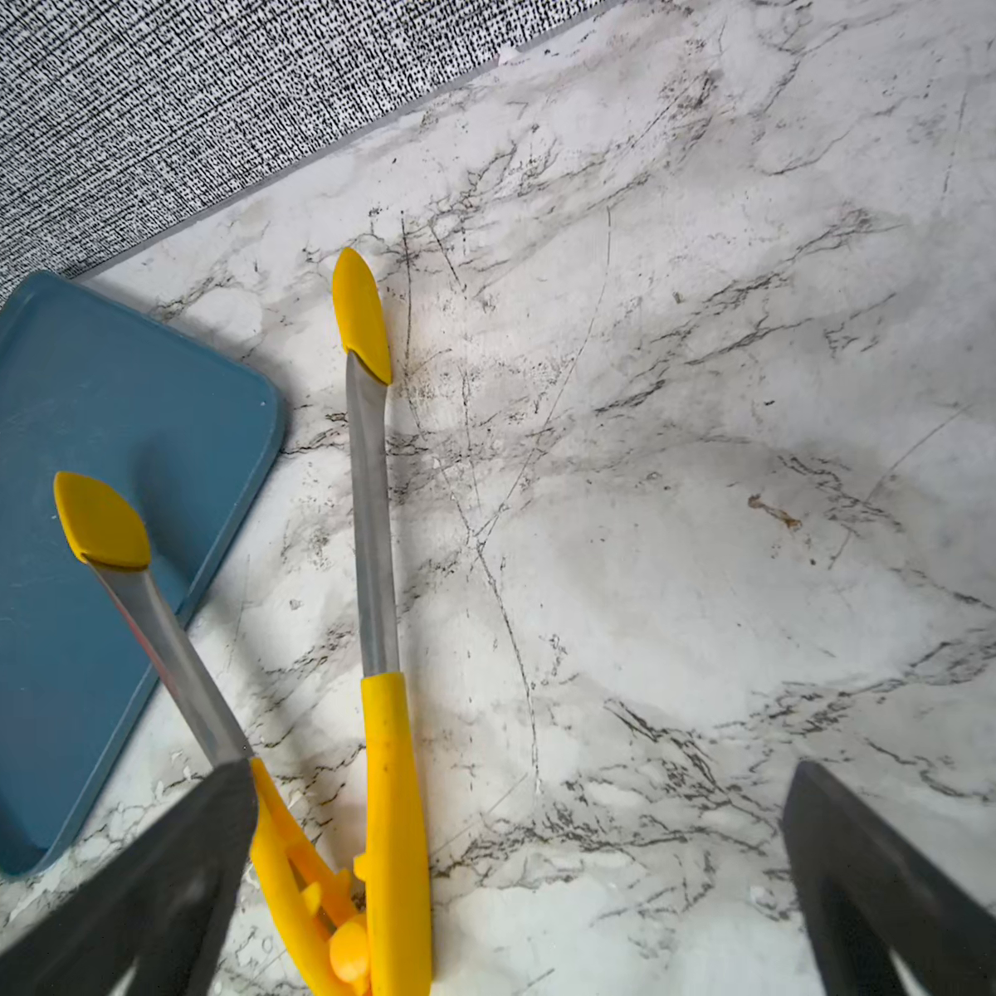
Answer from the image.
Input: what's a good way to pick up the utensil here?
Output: grab it around the thick padded handles near the hinge, since the arms are spread open.
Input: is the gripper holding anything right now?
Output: no, nothing between its fingers
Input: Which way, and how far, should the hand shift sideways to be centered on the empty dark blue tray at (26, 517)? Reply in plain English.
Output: 13.2 inches to the left, more or less.
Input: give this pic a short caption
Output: open yellow tongs and a blue tray on a marbled surface
